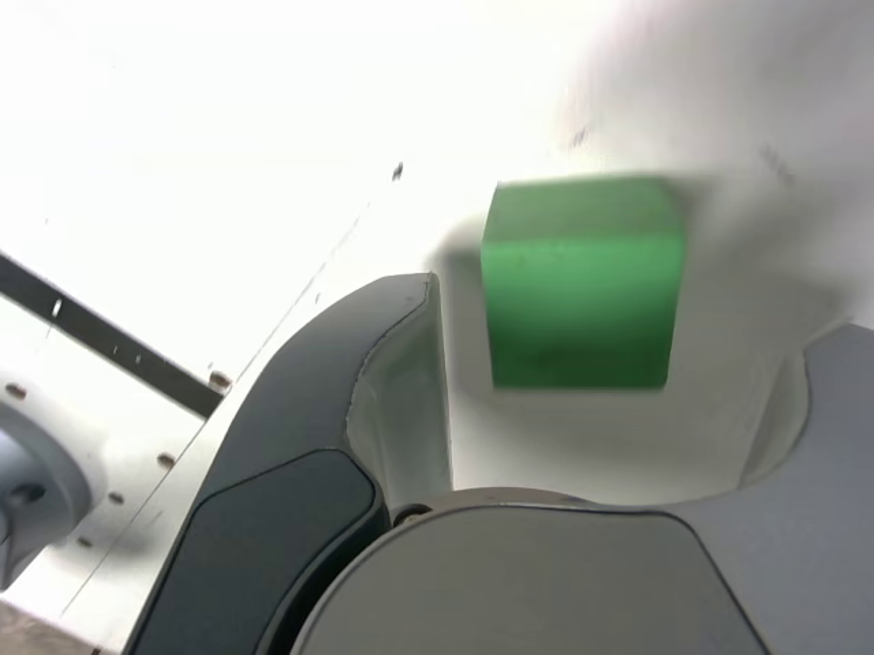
> Planning a pinch grasp on the matte green cube: how wide is it?
[A] 2.0 cm
[B] 1.0 cm
[C] 4.0 cm
[D] 8.1 cm
[C]
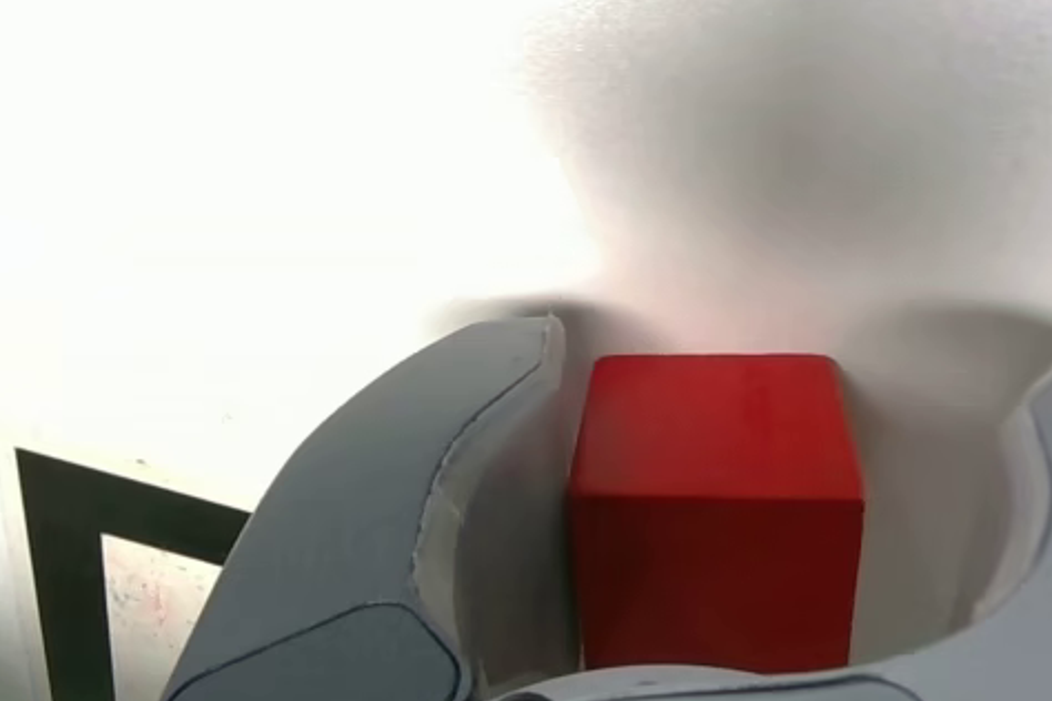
> Planning a pinch grasp on the red cube: how wide is it?
[A] 16.0 cm
[B] 6.2 cm
[C] 3.8 cm
[D] 9.9 cm
[C]
